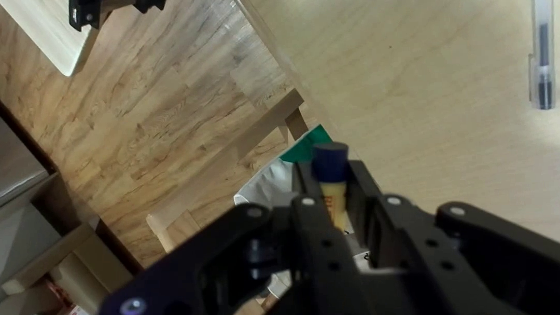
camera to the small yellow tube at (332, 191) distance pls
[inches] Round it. 6 inches
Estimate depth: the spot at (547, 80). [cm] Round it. 30 centimetres
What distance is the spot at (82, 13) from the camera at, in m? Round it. 0.39 metres
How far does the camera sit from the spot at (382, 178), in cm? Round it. 43 centimetres
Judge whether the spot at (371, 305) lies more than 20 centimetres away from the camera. no
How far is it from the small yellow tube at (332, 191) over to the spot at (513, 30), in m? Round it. 0.23 metres
